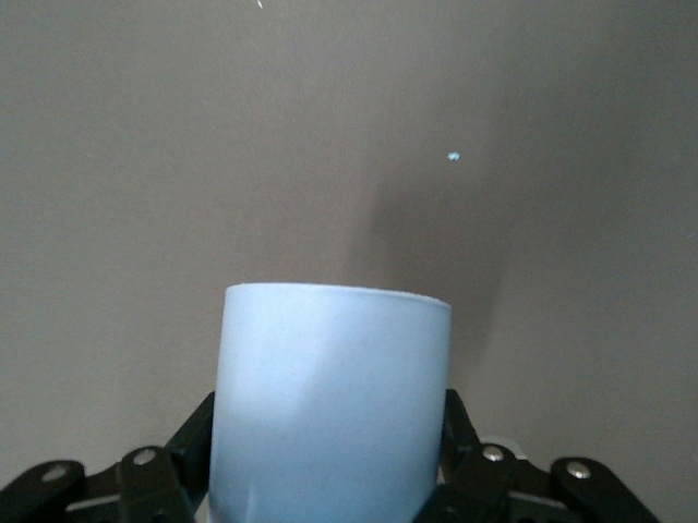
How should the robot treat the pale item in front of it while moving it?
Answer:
Hold it by its sides with a gentle, even grip and keep it steady so it doesn't slip or tip.
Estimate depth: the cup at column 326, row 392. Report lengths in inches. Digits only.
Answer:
4.0
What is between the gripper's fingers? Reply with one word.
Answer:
Cup
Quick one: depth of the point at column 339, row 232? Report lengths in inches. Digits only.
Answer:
10.9
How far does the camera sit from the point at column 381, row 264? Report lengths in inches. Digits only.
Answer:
10.9
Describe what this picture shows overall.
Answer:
A smooth, pale blue-white cup stands between two black gripper fingers fitted with metal screws. Behind it is a plain grey surface with a soft shadow and a couple of tiny bright specks.
